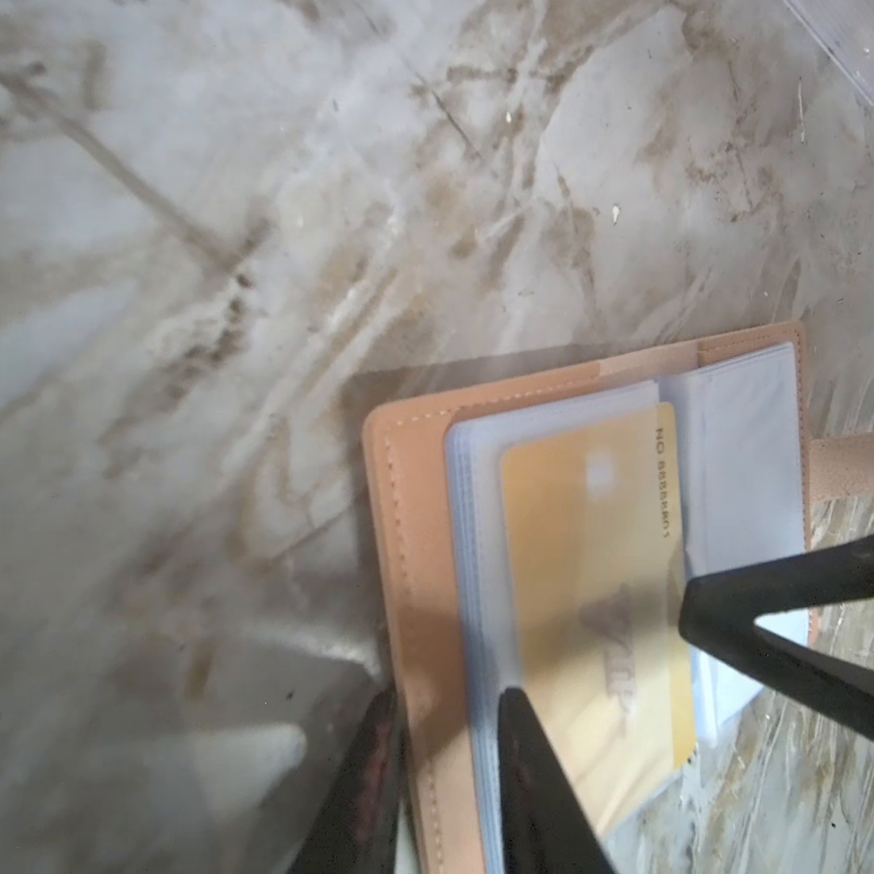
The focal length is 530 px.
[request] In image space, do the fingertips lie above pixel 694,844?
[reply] yes
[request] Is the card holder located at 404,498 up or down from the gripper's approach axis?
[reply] up
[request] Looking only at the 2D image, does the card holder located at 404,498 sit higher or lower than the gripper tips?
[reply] higher
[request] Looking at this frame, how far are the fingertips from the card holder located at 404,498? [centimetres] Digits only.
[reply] 3.8
